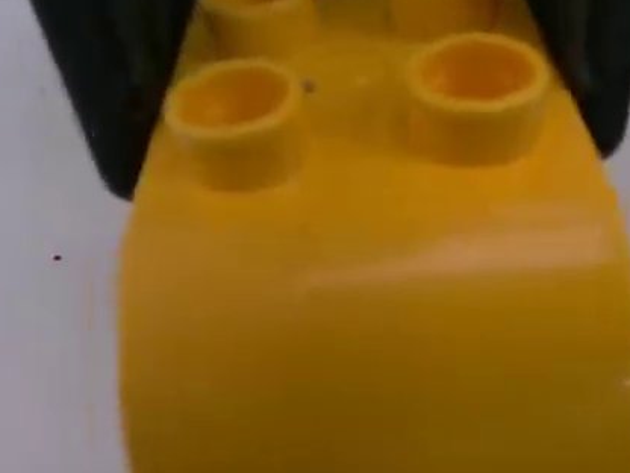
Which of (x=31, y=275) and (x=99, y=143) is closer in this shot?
(x=99, y=143)

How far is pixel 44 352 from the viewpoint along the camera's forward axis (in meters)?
0.130

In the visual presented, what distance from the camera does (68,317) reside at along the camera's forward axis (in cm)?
13.5

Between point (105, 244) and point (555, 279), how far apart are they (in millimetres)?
130

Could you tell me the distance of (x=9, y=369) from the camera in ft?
0.423

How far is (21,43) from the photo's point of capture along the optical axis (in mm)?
207

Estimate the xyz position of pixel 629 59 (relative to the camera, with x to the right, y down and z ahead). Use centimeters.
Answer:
(2.4, -1.4, 4.4)

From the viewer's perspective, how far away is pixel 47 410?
0.399 ft

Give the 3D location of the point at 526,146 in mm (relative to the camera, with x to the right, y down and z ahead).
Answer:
(14, -6, 40)

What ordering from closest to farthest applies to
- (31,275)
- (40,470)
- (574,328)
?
(574,328) < (40,470) < (31,275)

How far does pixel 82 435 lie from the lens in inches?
4.61

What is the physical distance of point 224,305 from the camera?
3.8 cm

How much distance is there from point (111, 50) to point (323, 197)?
0.067ft

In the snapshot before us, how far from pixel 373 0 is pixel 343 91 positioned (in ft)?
0.047

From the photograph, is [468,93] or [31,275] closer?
[468,93]

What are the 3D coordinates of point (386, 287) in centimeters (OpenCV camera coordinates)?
(0.4, 0.3, 3.7)

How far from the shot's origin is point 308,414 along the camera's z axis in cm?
3.7

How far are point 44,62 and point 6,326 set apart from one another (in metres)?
0.098

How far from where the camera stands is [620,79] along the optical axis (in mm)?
45

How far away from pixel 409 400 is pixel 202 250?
0.016m

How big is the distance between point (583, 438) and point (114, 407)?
0.341 feet

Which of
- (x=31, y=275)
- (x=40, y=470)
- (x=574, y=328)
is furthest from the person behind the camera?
(x=31, y=275)

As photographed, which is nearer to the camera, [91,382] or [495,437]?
[495,437]
